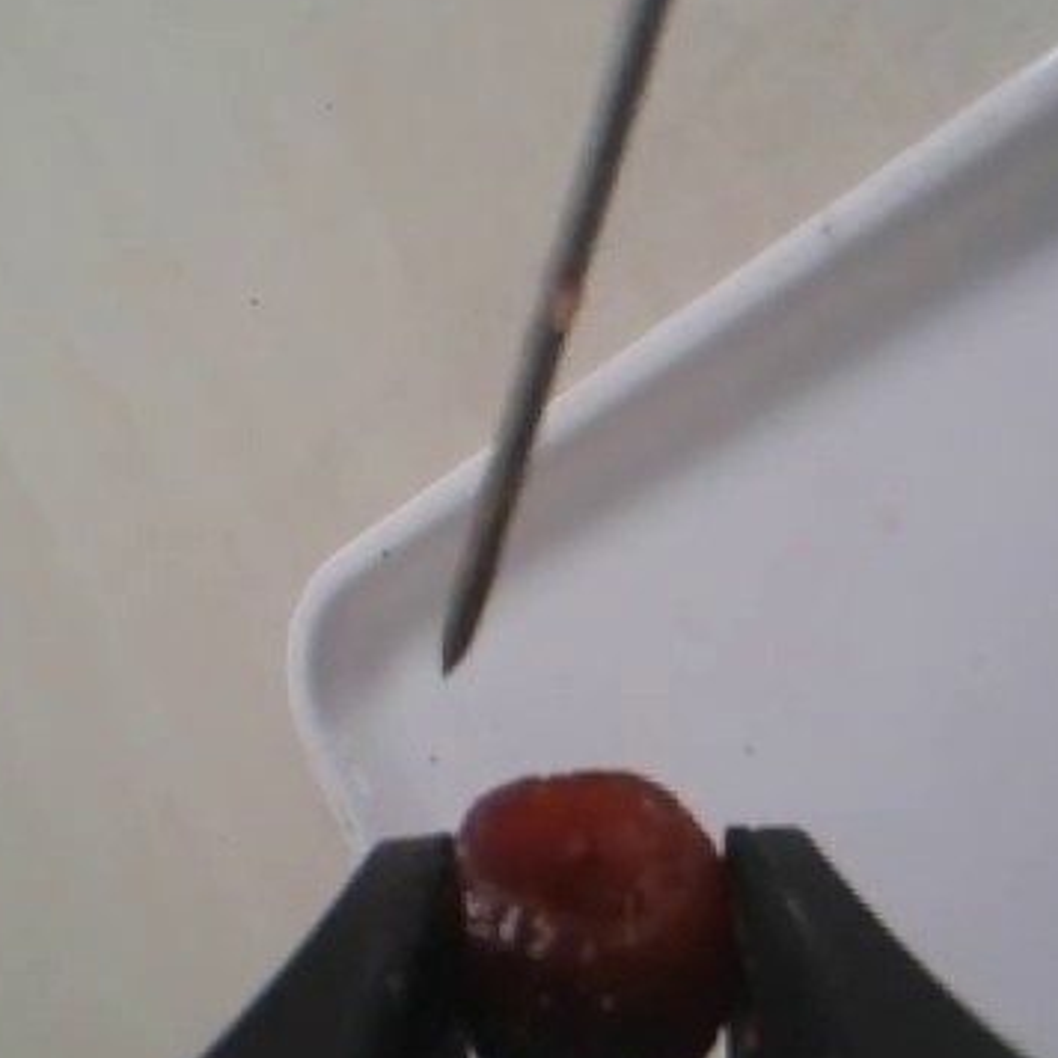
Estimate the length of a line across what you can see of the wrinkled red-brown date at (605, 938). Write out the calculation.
Actual size ≈ 1.9 cm
Edges: (466, 946), (733, 932)
Apparent size = √((733 − 466)² + (946 − 932)²) = 267 px
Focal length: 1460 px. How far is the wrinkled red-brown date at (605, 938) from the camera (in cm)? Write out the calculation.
Distance from the camera = focal length × actual size / apparent size = 1460 × 1.9 / 267 = 10.4 cm
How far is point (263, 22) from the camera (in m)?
0.270
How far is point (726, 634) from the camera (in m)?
0.234
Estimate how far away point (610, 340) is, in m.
0.239
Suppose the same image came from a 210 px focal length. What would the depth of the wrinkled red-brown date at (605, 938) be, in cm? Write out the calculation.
Distance from the camera = focal length × actual size / apparent size = 210 × 1.9 / 267 = 1.5 cm
